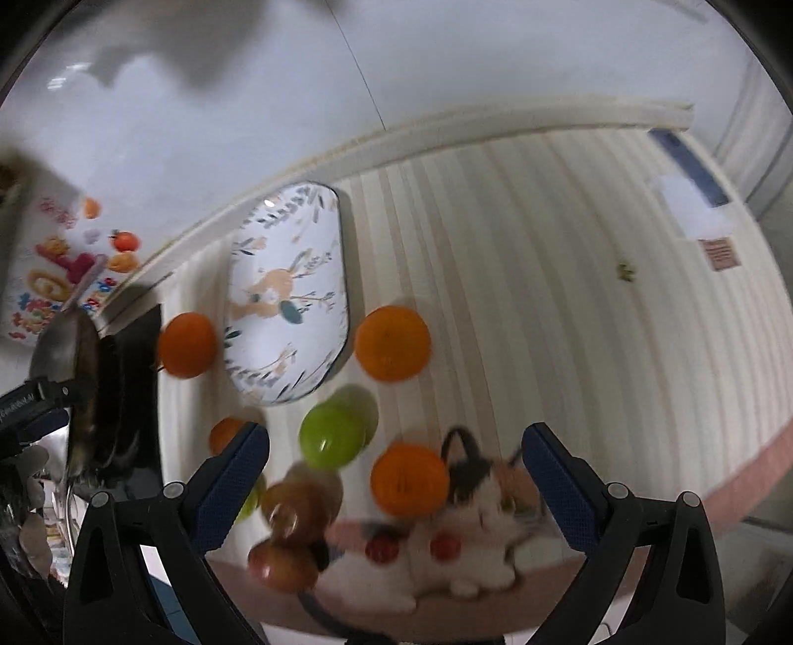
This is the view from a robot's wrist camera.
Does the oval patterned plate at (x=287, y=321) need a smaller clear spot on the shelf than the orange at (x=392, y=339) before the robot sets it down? no
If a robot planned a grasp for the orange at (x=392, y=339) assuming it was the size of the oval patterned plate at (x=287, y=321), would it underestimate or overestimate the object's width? overestimate
